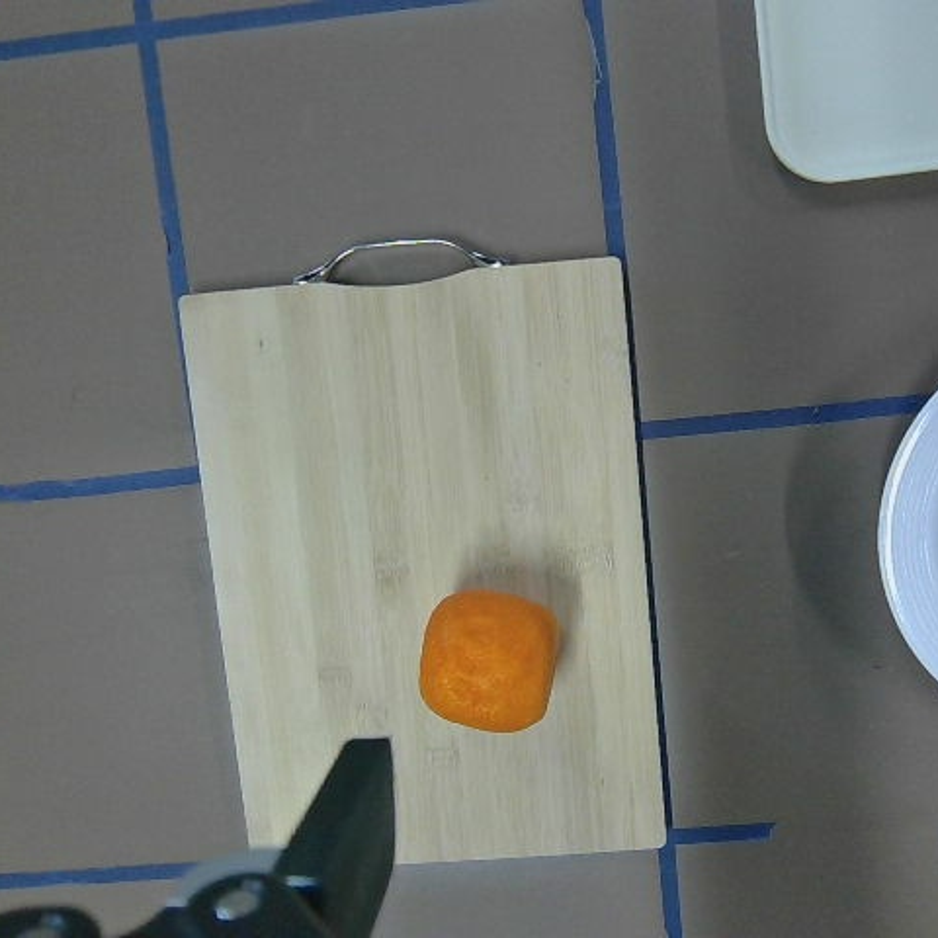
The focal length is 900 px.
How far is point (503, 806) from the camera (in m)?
0.537
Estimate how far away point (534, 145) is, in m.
0.492
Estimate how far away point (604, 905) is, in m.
0.546
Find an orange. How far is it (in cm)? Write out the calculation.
Pixel: (491, 643)
Opposite edges: (477, 727), (499, 592)
Size in pixels = sqrt((499 - 477)^2 + (727 - 592)^2) = 137 px
Physical size: about 7.1 cm
Depth = focal length * physical size / size in pixels = 900 * 7.1 / 137 = 46.6 cm
